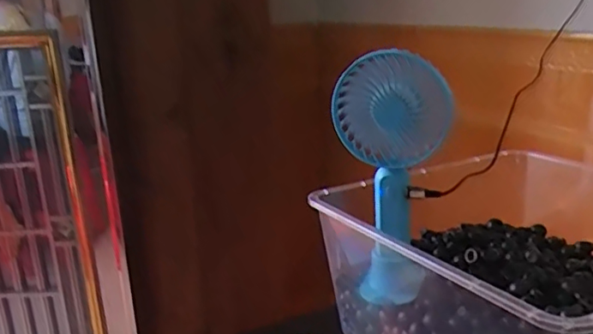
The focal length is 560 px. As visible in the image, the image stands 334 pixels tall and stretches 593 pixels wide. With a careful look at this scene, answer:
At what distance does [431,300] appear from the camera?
491mm

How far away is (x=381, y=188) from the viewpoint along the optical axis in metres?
0.51

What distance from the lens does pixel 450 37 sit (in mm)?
1204

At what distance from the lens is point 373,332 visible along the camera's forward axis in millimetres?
520

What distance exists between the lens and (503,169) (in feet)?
2.14

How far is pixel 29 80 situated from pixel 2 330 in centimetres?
59.9

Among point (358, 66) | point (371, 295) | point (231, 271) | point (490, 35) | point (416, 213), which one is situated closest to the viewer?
point (358, 66)

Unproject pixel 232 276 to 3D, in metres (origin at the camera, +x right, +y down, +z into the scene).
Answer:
(-0.187, 0.320, 1.656)

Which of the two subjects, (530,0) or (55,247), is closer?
(55,247)

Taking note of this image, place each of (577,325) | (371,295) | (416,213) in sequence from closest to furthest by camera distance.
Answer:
(577,325) < (371,295) < (416,213)

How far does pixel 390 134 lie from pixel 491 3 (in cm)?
142.7

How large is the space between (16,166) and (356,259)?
0.86 meters

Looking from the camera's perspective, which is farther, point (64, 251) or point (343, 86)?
point (64, 251)

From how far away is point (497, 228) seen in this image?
0.62 meters

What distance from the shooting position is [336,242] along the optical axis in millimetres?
538

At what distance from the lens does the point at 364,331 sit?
1.727ft

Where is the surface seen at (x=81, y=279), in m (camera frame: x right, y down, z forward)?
(-0.466, 0.245, 1.227)

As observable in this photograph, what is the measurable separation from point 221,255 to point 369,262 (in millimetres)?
1137

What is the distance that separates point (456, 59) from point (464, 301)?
83.5 cm

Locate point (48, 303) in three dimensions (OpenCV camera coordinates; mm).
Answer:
(-549, 303, 1250)

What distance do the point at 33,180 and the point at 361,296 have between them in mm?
888

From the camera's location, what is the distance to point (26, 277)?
1.24m

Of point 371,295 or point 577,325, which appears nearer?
point 577,325
